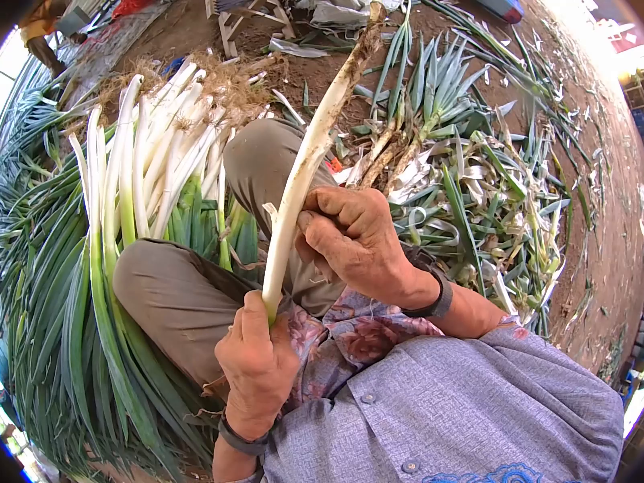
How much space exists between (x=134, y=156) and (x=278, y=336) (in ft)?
1.348

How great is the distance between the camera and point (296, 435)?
0.193m

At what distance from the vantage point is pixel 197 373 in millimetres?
293

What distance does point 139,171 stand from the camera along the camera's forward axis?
1.154 feet

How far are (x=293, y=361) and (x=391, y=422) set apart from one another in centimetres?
10.4

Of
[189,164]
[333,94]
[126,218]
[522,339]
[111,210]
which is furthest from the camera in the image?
[189,164]

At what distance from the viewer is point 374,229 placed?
0.560ft

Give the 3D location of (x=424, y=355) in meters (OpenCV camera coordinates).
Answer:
(0.106, 0.117, 0.221)

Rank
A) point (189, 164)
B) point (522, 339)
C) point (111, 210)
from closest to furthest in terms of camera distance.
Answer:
point (522, 339), point (111, 210), point (189, 164)

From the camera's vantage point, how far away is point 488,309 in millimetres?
244

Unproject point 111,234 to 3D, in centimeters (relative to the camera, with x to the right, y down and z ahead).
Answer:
(-34.9, -1.2, 29.9)

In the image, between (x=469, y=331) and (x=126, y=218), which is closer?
(x=469, y=331)

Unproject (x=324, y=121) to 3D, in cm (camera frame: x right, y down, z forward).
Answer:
(0.2, -8.6, 16.4)

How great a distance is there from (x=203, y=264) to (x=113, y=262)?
6.58 inches

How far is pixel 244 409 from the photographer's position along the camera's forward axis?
0.624 ft

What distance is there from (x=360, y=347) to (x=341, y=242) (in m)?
0.164

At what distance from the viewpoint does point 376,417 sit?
0.560ft

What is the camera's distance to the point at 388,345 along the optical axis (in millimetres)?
281

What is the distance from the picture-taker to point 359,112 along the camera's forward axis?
702 mm

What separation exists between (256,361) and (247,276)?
1.440ft

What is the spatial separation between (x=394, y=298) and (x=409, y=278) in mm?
20

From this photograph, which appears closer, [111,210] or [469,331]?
[469,331]

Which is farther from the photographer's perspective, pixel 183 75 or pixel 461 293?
pixel 183 75
